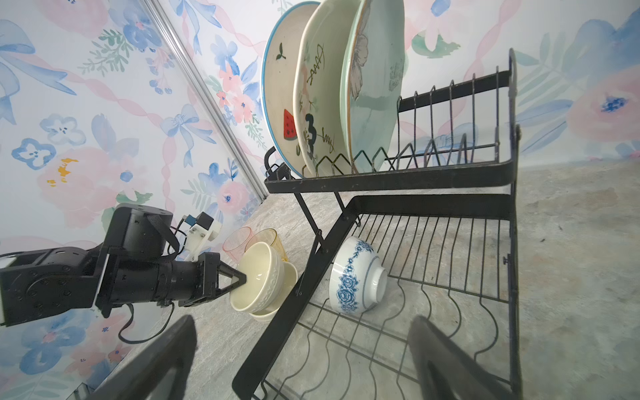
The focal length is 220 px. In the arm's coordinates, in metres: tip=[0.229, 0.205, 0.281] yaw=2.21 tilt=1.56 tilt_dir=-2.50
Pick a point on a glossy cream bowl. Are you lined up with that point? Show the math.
Glossy cream bowl: at (261, 263)
Going straight down, the gripper lands: below the picture
Gap right in the picture ~ -0.159 m
Gap up in the picture ~ 0.278 m
Picture right, in the arm's axes = (cos(yaw), sin(yaw)) = (cos(2.21), sin(2.21)) = (-0.597, 0.803)
Picture up, in the arm's axes = (-sin(yaw), cos(yaw)) = (-0.803, -0.597)
Move = gap right * picture right + gap up * picture up = -0.159 * (-0.597, 0.803) + 0.278 * (-0.803, -0.597) = (-0.128, -0.294) m
New position = tip + move = (0.229, 0.205) + (-0.128, -0.294) = (0.101, -0.089) m
Distance to move = sqrt((-0.128)**2 + (-0.294)**2) = 0.321 m
Lined up (within 0.02 m)? 0.321 >= 0.02, so no
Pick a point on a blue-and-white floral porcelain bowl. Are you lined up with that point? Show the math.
Blue-and-white floral porcelain bowl: at (358, 274)
Going straight down, the gripper lands: below the picture
Gap right in the picture ~ 0.015 m
Gap up in the picture ~ 0.172 m
Picture right, in the arm's axes = (cos(yaw), sin(yaw)) = (cos(2.21), sin(2.21)) = (-0.597, 0.803)
Picture up, in the arm's axes = (-sin(yaw), cos(yaw)) = (-0.803, -0.597)
Move = gap right * picture right + gap up * picture up = 0.015 * (-0.597, 0.803) + 0.172 * (-0.803, -0.597) = (-0.147, -0.091) m
New position = tip + move = (0.229, 0.205) + (-0.147, -0.091) = (0.082, 0.114) m
Distance to move = sqrt((-0.147)**2 + (-0.091)**2) = 0.173 m
Lined up (within 0.02 m)? 0.173 >= 0.02, so no
